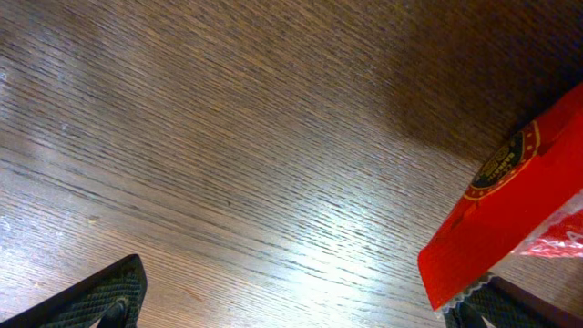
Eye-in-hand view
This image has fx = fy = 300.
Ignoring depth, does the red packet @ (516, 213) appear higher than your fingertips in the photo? yes
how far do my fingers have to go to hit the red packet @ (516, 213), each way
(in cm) right 5.5, up 3.1 and back 1.2
